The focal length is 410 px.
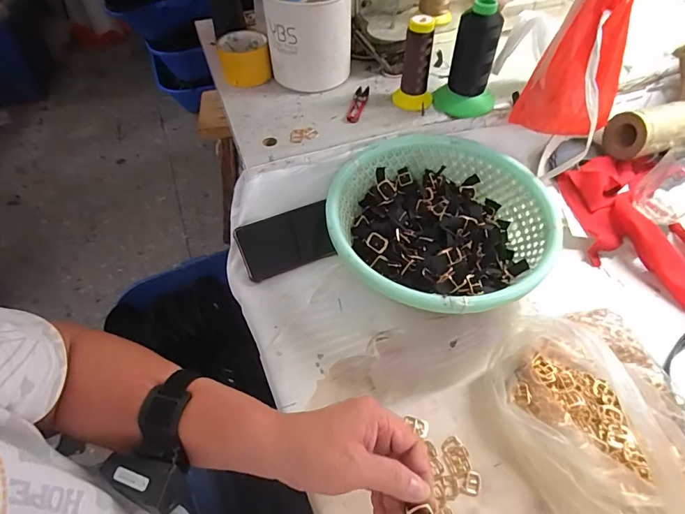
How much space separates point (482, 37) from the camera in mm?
555

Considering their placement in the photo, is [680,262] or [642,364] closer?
[642,364]

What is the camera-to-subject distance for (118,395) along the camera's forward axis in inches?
13.39

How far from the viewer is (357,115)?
622 mm

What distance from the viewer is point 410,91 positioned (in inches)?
24.84

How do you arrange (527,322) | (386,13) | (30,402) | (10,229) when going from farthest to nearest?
1. (10,229)
2. (386,13)
3. (527,322)
4. (30,402)

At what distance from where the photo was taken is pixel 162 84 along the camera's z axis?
2105 millimetres

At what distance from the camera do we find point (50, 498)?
0.267 meters

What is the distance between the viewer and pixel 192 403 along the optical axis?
33.3 cm

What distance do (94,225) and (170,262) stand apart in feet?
1.246

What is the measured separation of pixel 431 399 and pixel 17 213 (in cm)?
197.6

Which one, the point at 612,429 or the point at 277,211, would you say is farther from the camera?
the point at 277,211

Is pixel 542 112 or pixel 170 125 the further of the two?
pixel 170 125

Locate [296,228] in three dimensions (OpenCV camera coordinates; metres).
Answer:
(-0.063, -0.039, 0.571)

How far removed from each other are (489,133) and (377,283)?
0.350 meters

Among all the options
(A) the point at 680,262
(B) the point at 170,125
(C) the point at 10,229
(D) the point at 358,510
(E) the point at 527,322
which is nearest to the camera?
(D) the point at 358,510

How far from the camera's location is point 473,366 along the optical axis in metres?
0.465

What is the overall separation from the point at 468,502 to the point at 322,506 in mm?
136

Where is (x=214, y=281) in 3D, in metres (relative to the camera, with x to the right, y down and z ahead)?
(-0.399, 0.077, 1.289)

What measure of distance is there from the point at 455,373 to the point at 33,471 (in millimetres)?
378

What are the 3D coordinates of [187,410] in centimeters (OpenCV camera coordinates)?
(-12.3, 12.2, 33.0)

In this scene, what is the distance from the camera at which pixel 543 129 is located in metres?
0.573

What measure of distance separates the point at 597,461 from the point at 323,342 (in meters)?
0.289
